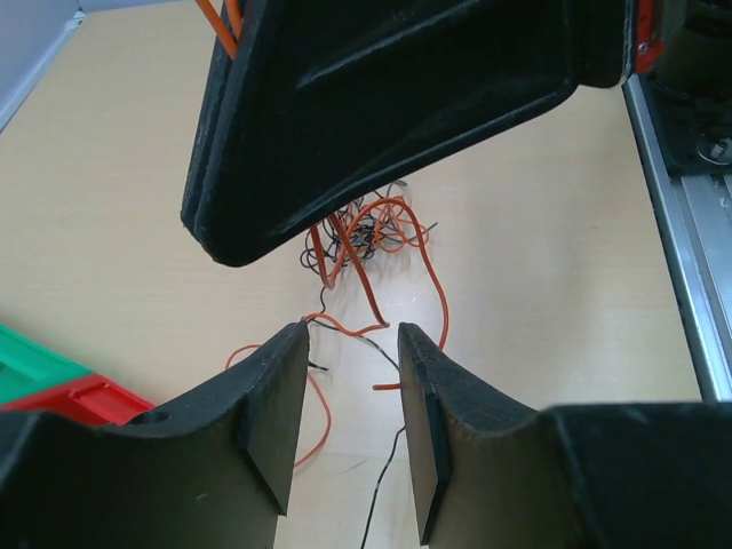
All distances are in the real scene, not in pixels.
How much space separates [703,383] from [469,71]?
0.925 feet

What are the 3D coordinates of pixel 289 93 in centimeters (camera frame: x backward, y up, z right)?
(-7.7, 3.2, -1.4)

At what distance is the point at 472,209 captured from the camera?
36.7 cm

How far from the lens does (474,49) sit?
8.6 cm

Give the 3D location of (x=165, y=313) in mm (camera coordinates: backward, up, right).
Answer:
(-367, -27, -168)

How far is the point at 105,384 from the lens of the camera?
0.305m

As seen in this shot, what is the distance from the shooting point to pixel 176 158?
46.4cm

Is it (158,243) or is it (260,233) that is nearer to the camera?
(260,233)

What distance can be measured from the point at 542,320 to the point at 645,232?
0.108m

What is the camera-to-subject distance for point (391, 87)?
84mm

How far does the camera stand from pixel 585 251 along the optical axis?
33.1 centimetres

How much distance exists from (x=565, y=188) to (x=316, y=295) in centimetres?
22.0

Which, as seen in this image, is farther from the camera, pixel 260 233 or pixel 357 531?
pixel 357 531

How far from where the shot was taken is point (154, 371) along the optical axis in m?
0.341

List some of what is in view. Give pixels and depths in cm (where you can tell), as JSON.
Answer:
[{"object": "metal rail", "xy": [675, 229], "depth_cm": 32.6}, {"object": "cables", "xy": [364, 235]}]

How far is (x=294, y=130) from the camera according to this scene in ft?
0.264

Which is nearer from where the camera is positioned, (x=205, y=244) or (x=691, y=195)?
(x=205, y=244)

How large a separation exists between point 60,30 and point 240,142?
0.807 meters
